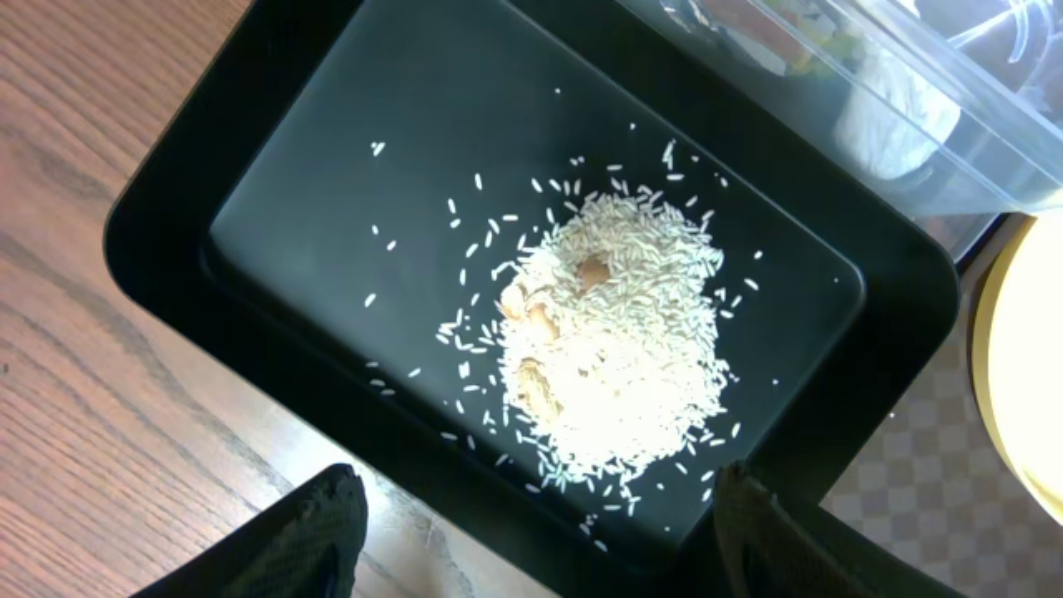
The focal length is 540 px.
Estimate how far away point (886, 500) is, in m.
0.238
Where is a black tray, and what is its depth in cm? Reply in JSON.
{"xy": [437, 82], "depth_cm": 22.3}
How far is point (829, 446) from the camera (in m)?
0.209
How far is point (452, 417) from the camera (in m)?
0.232
